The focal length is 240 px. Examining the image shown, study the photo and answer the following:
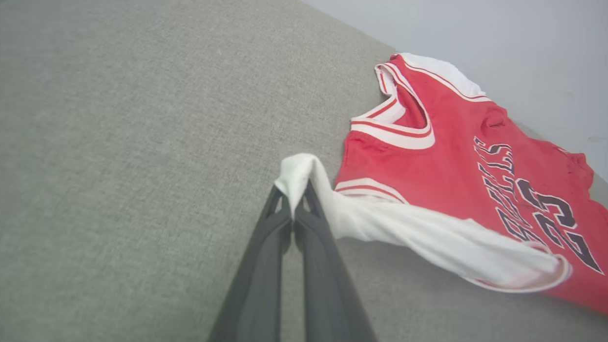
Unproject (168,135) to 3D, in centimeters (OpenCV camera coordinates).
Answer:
(-9.4, -2.5, 16.4)

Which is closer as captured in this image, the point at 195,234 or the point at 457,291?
the point at 195,234

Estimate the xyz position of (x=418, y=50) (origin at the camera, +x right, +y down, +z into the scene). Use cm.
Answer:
(27.4, -28.9, 56.3)

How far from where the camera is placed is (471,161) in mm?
267

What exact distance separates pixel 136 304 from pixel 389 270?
0.159 metres

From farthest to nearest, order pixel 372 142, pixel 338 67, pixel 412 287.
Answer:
pixel 338 67
pixel 372 142
pixel 412 287

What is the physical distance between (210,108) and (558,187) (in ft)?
1.419

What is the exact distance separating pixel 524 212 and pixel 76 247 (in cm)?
38.5

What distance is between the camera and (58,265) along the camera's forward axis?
4.55 inches

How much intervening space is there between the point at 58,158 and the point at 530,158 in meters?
0.497

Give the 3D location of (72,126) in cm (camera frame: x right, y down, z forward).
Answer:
(-14.9, -2.8, 14.6)

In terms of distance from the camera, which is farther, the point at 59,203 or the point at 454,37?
the point at 454,37

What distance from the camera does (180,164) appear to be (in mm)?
158

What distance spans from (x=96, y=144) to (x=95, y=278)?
0.265 ft

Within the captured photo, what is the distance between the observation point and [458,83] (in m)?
0.341

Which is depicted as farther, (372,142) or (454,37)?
(454,37)

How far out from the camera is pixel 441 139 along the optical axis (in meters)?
0.269

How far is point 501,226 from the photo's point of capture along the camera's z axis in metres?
0.229

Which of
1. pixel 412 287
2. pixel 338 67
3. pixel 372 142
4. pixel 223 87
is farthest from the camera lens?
pixel 338 67

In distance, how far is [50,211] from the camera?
0.123 metres

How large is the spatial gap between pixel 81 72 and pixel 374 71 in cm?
30.0

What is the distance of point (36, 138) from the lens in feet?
0.446

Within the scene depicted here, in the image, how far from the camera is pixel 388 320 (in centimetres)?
16.4
